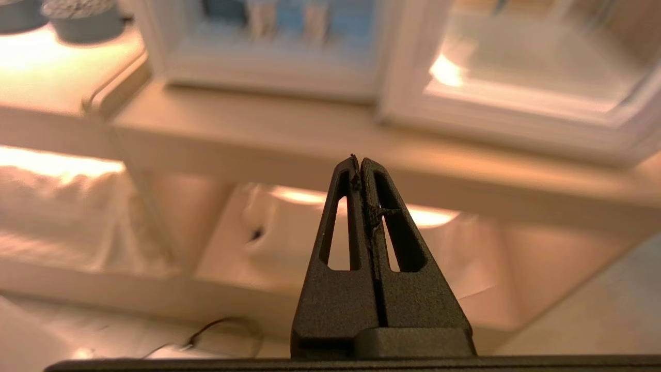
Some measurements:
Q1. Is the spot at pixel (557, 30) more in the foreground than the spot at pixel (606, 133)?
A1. no

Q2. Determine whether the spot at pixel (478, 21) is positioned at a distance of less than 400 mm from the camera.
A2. no

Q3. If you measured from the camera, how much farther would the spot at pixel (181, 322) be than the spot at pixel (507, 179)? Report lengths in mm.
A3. 587 mm

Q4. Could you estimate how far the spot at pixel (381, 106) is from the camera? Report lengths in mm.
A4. 489 mm

